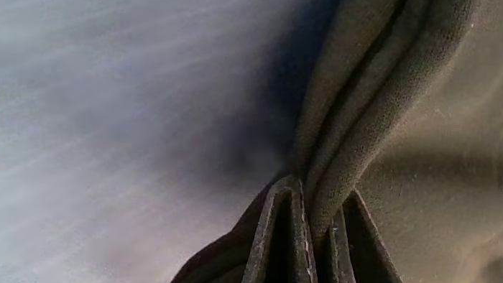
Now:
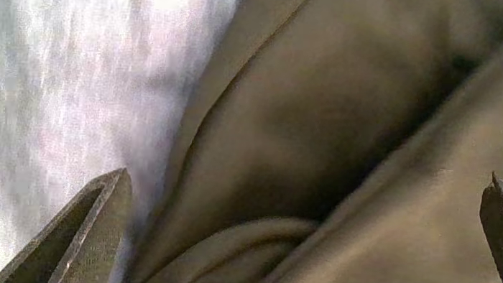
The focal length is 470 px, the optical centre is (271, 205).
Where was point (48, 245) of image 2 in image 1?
on the gripper
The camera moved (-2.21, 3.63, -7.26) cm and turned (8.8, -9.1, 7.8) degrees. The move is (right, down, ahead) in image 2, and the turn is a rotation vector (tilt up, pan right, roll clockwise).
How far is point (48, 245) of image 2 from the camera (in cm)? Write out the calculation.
Match in image 1: it moves with the camera, so can't triangulate
Depth by eye ~ 6.7 cm
